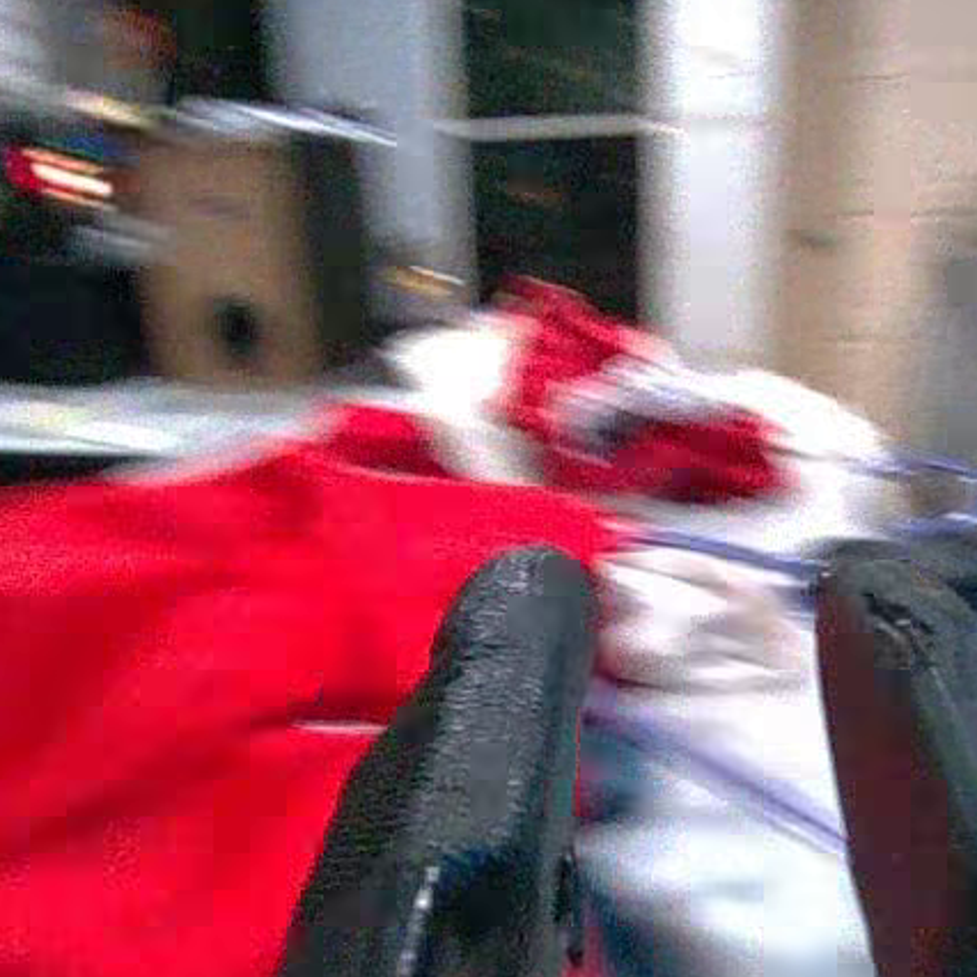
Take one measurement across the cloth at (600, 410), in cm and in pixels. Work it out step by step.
Actual size ≈ 23.9 cm
Endpoints: (513, 358), (748, 497)
Size in pixels = √((748 - 513)² + (497 - 358)²) = 273 px
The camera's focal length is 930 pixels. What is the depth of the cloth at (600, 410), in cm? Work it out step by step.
Depth = focal length · actual size / size in pixels = 930 · 23.9 / 273 = 81.4 cm
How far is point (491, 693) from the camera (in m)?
0.07
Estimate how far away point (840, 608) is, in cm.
8.7
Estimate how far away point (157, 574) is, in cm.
29.1
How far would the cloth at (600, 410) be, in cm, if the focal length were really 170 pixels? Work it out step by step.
Depth = focal length · actual size / size in pixels = 170 · 23.9 / 273 = 14.9 cm
